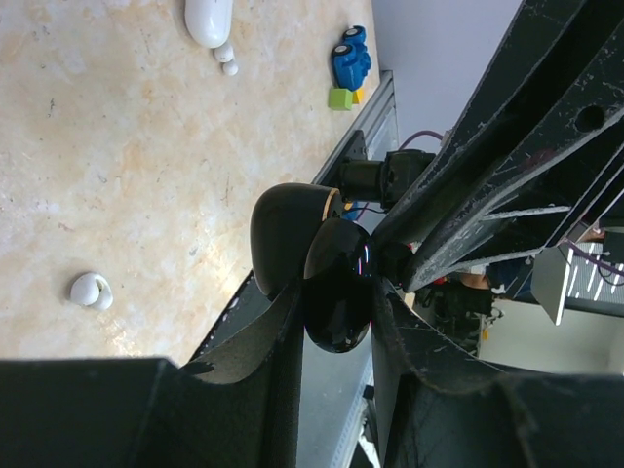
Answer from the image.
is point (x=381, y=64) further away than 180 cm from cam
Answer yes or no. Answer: no
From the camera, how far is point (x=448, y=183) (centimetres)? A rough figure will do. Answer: Close to 15 cm.
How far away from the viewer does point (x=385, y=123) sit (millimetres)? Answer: Around 818 mm.
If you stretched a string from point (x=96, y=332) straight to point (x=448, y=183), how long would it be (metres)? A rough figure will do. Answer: About 0.26 m.
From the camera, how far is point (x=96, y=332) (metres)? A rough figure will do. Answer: Point (x=96, y=332) sits about 0.29 m away.
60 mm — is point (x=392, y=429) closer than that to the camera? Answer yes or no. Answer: no
